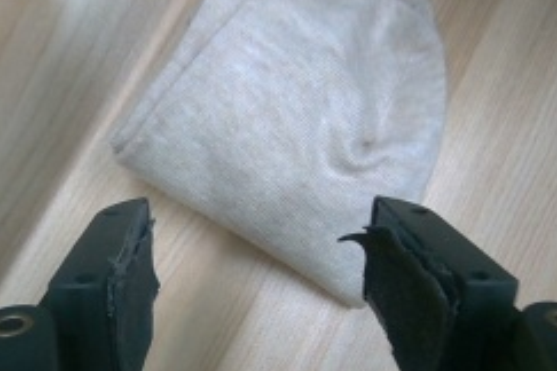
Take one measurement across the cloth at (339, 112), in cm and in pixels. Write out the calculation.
Actual size ≈ 7.8 cm
Opposite edges: (194, 23), (430, 169)
Size in the image = √((430 − 194)² + (169 − 23)²) = 278 px
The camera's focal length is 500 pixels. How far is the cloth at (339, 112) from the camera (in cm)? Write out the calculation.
Distance = focal length × actual size / size in the image = 500 × 7.8 / 278 = 14.0 cm
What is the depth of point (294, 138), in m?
0.130
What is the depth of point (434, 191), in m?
0.165
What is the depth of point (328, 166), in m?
0.134
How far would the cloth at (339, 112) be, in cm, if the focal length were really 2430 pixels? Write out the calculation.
Distance = focal length × actual size / size in the image = 2430 × 7.8 / 278 = 68.2 cm
